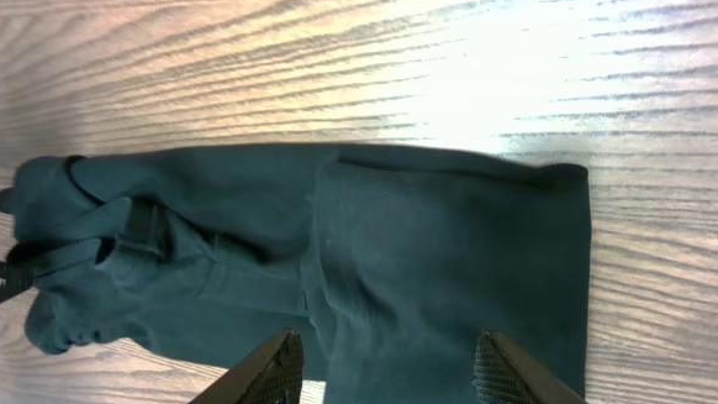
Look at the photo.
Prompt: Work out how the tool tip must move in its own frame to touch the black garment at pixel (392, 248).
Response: 0.1 in to the right; 1.7 in down; 4.8 in forward

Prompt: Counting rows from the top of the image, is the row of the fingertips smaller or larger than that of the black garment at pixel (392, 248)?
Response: larger

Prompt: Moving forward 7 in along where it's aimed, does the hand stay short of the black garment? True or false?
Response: false

